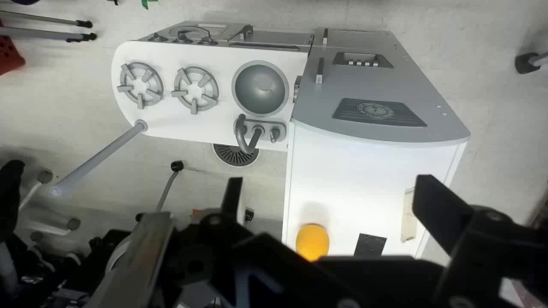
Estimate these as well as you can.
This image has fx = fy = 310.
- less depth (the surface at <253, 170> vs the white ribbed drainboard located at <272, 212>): Not in the image.
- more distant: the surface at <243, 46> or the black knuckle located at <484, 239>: The surface at <243, 46>.
